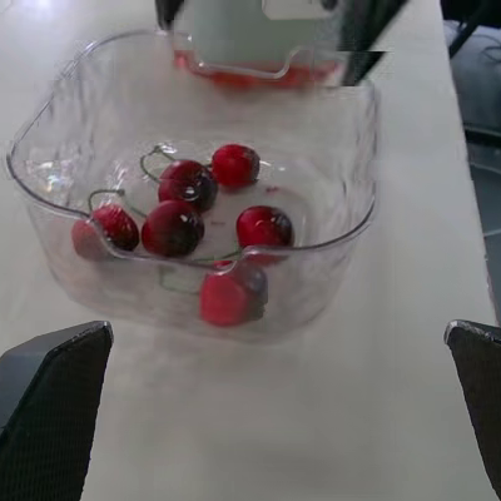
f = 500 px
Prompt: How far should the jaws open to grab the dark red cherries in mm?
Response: 32 mm

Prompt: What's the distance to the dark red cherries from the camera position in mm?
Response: 245 mm

